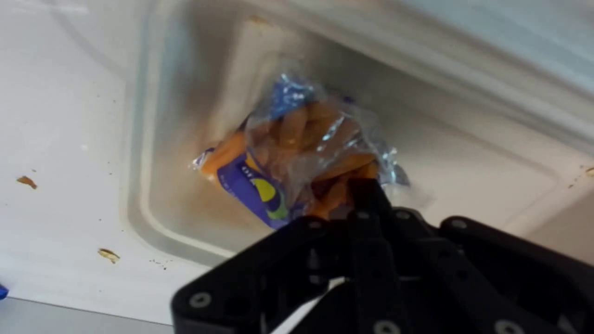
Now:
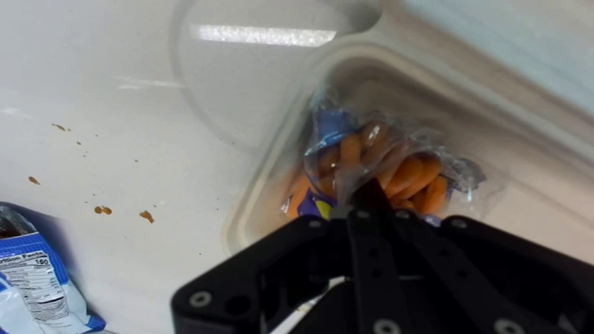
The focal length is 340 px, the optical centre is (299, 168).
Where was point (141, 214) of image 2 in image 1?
[19, 180]
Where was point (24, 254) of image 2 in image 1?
out of view
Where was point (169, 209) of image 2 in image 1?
[52, 174]
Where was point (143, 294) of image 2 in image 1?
[43, 260]
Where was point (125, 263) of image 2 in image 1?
[13, 230]
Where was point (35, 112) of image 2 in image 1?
out of view
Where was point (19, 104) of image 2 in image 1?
out of view
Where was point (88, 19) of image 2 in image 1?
out of view
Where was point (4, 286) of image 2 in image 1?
out of view
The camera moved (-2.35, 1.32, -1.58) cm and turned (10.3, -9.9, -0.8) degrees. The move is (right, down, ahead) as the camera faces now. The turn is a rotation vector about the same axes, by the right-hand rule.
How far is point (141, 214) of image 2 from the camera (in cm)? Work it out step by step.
Same point in image 1: (19, 180)
Lens distortion: small
Without the rotation = (19, 180) rotated by (-10.3, 9.9, 0.8) degrees = (101, 234)
Shift in x = 101 − 141 = -40 px
Pixels from centre = 101 − 299 = -198 px
Depth = (focal length × move right − pixels from centre × move ahead) ÷ shift = (340 × (-2.35) − (-198) × (-1.58)) ÷ (-40) = (-799 − 312.84) ÷ (-40) = -1111.84 ÷ (-40) = 27.8 cm
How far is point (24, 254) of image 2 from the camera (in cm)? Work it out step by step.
Same point in image 1: out of view, so can't triangulate
Depth ≈ 31.5 cm
